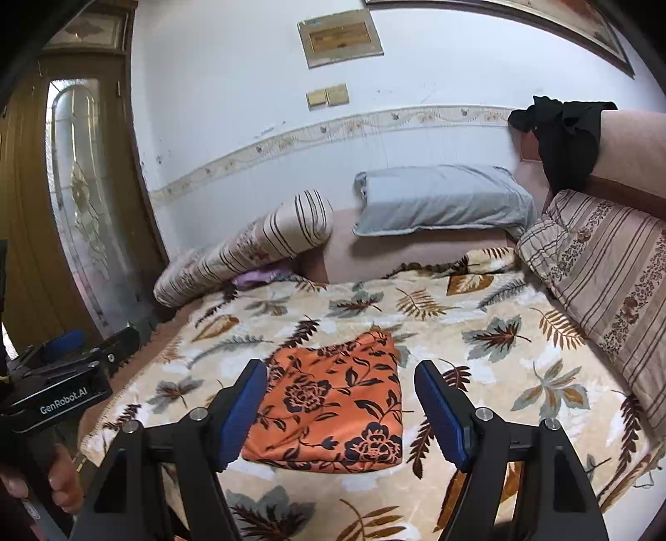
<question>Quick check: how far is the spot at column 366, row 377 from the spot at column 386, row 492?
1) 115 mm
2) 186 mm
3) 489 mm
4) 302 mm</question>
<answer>2</answer>
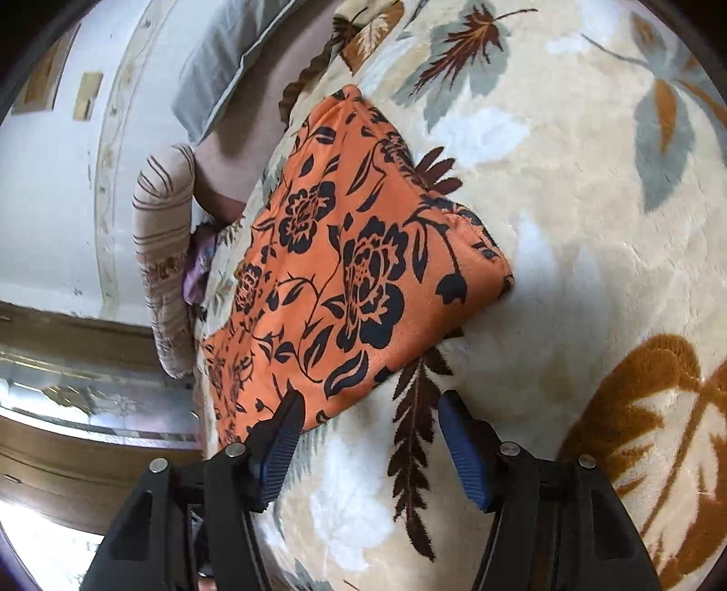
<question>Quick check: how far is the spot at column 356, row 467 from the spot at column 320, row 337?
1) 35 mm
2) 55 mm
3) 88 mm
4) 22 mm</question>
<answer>3</answer>
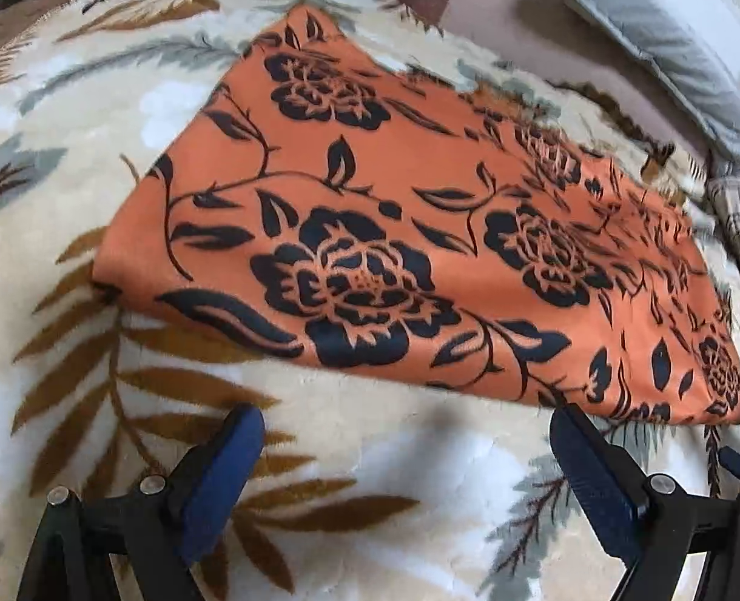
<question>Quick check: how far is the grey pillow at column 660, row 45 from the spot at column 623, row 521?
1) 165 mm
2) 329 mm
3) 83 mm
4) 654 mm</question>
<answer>4</answer>
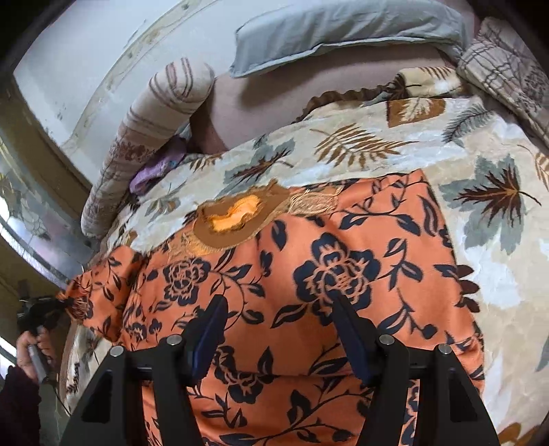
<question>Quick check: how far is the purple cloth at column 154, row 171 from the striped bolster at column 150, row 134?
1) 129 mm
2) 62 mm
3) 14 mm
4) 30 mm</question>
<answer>1</answer>
